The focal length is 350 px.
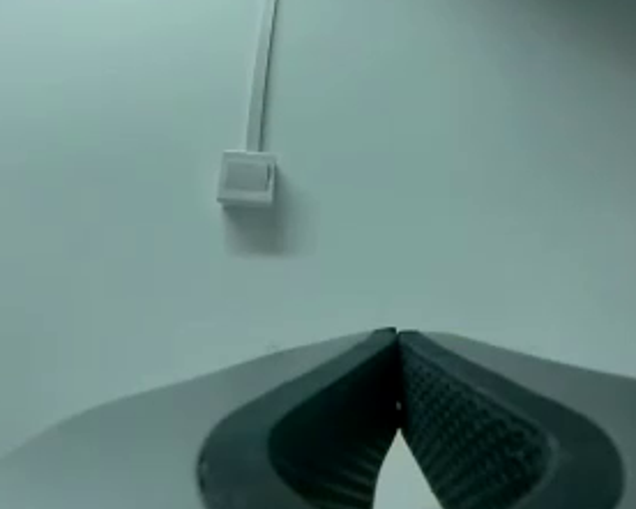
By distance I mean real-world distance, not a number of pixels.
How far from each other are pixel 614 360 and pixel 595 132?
59.6 cm

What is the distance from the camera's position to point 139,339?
56.8 cm

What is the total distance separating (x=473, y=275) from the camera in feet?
2.060

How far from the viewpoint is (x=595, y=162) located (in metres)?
0.695

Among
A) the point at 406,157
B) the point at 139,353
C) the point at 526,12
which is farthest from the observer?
the point at 526,12

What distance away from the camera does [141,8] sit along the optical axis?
629mm

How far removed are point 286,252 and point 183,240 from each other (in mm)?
174

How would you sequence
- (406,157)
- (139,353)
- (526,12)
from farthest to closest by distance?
(526,12)
(406,157)
(139,353)

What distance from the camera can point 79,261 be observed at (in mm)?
572

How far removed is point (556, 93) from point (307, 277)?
2.599ft

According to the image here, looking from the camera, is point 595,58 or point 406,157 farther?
point 595,58

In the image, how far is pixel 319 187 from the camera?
2.036ft

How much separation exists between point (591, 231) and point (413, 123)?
0.503 metres

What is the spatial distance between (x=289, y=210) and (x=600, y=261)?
708 millimetres

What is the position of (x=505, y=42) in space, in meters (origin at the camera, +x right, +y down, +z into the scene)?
(0.491, -0.550, 0.713)

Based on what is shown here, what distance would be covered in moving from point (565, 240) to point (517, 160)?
0.708ft

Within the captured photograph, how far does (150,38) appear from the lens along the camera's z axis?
0.623 metres

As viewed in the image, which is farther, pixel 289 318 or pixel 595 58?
pixel 595 58

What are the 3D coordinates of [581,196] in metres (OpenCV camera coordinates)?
(0.624, -0.107, 0.677)

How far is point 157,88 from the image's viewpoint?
614 millimetres

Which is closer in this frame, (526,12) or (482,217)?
(482,217)

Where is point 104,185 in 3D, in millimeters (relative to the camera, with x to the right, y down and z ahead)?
(-381, -103, 588)

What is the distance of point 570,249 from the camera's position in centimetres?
65.6
